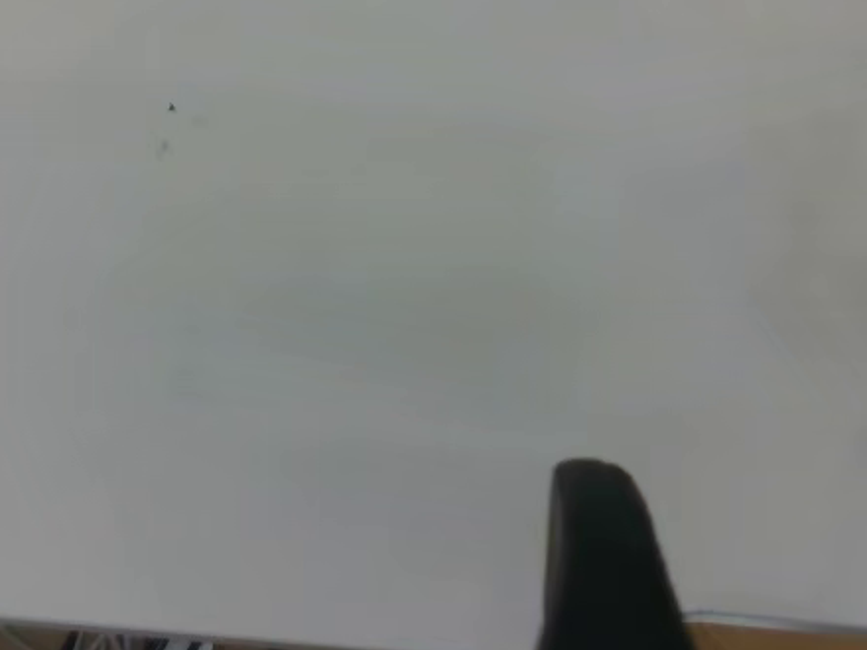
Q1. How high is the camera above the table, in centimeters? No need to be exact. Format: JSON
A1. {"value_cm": 49}

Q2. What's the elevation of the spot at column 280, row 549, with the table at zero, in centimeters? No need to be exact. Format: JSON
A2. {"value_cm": 0}

